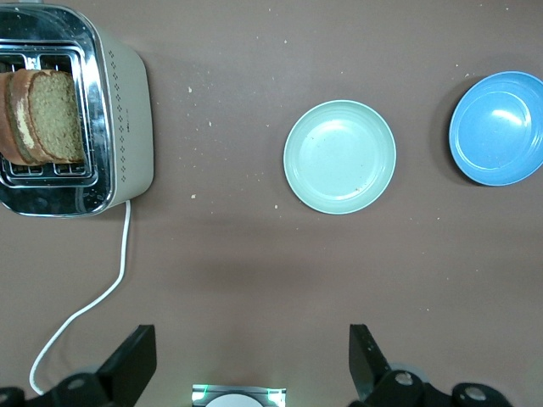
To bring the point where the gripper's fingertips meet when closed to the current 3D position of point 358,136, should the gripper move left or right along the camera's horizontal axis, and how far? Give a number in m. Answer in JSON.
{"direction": "right", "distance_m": 0.160}

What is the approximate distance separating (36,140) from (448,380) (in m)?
0.854

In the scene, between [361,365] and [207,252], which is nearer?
[361,365]

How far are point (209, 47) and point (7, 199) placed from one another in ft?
1.221

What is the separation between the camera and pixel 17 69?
392mm

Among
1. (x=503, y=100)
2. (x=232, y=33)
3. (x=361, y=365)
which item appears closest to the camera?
(x=361, y=365)

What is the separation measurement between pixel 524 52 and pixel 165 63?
625 millimetres

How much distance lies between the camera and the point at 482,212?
2.065ft

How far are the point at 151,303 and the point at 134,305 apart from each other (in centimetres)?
3.3

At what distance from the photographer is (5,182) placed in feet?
1.320

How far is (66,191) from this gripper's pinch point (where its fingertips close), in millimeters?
361

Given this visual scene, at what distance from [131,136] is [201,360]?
467 millimetres

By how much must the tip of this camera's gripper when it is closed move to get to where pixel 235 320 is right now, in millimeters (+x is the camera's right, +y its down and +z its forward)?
(-67, 165, 490)

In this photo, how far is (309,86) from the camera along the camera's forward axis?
1.870ft

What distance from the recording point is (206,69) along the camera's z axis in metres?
0.557

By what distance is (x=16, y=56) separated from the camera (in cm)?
38.0

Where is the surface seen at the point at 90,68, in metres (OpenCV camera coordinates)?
(-0.218, -0.164, 0.386)

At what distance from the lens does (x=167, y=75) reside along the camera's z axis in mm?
556

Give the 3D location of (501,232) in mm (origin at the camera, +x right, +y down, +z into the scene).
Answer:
(445, 50, 639)

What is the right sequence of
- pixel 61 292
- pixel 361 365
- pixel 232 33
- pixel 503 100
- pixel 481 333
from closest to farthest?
pixel 361 365
pixel 232 33
pixel 503 100
pixel 61 292
pixel 481 333

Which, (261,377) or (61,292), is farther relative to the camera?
(261,377)

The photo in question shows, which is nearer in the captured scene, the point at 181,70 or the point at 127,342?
the point at 127,342

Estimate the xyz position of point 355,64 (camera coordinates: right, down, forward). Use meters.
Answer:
(0.141, -0.246, 0.566)

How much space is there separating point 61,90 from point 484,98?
0.660m

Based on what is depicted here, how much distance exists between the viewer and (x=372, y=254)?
0.638 m

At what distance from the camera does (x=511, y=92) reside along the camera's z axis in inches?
22.85

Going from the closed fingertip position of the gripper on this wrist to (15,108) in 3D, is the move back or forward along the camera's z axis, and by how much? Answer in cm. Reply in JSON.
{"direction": "forward", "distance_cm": 18.2}
